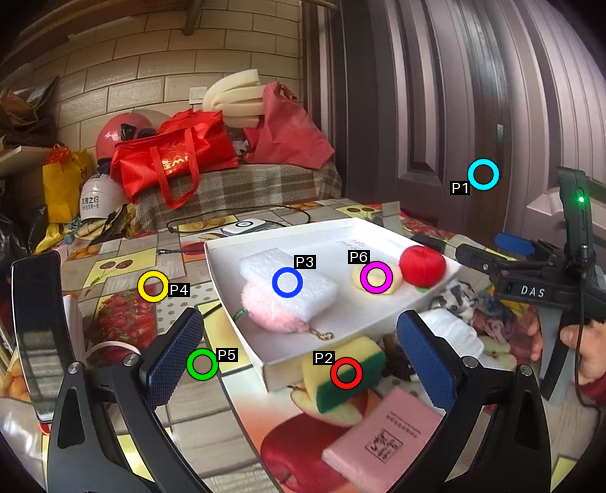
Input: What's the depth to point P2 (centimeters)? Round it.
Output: about 14 cm
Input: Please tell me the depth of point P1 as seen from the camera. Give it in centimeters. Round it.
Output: about 45 cm
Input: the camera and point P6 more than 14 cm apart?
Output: yes
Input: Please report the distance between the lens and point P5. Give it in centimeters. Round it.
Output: about 18 cm
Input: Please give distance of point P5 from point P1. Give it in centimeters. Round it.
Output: about 69 cm
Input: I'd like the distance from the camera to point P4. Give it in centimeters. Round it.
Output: about 29 cm
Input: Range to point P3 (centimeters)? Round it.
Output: about 20 cm
